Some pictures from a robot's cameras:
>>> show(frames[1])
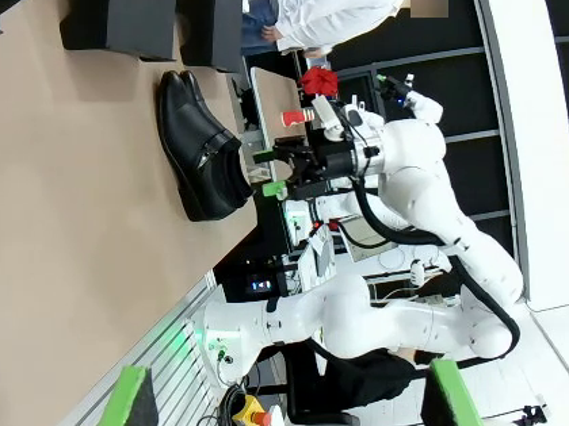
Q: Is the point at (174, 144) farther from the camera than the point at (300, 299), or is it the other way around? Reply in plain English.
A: My answer is the point at (300, 299).
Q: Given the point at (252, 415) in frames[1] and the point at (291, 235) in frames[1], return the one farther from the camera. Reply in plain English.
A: The point at (291, 235) in frames[1] is deeper.
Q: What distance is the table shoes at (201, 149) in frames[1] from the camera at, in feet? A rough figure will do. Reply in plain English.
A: It's roughly 3 feet from the lens.
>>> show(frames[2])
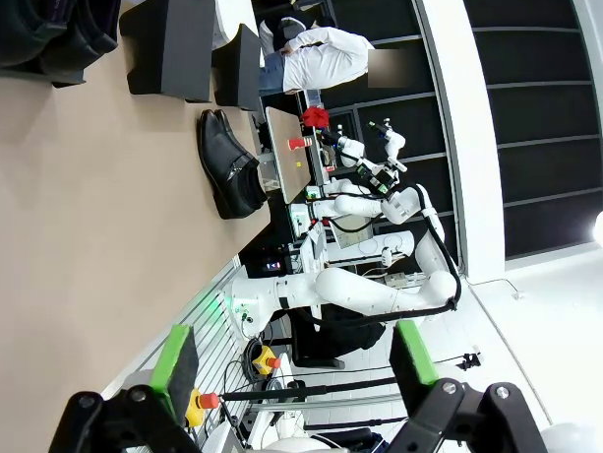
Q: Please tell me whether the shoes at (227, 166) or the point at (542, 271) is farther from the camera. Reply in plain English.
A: My answer is the point at (542, 271).
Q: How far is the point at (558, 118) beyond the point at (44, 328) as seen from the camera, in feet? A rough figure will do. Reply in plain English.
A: It's 10 feet farther away.
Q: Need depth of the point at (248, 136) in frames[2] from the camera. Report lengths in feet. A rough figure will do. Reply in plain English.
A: I'd estimate 4 feet.
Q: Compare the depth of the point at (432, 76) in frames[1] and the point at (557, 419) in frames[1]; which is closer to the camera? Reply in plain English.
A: The point at (557, 419) in frames[1] sits closer.
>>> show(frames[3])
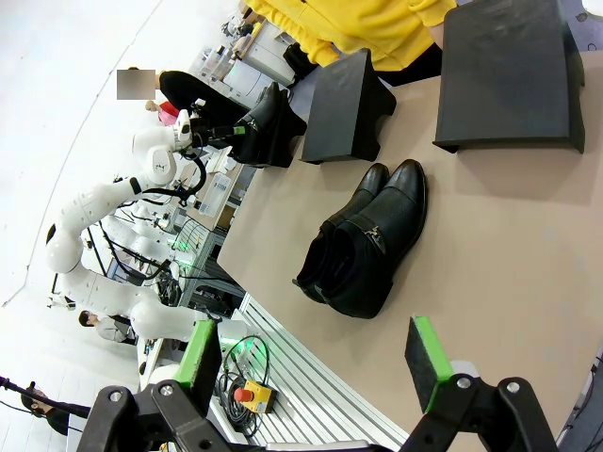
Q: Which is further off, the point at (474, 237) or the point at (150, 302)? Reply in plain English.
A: The point at (150, 302) is further.
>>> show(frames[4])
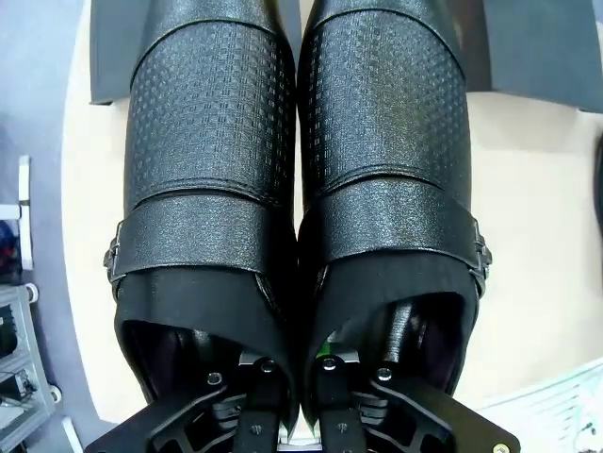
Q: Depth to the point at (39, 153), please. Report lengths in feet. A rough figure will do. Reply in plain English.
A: About 4 feet from the camera.
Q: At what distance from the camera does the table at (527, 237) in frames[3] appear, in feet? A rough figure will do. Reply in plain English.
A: The camera is 1 foot from the table at (527, 237) in frames[3].
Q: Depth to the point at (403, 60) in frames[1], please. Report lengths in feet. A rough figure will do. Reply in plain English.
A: Roughly 13 feet from the viewpoint.
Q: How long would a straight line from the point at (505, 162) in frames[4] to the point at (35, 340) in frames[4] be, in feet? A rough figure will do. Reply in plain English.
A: approx 6 feet
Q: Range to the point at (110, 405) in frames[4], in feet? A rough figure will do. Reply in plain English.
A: 1 foot.
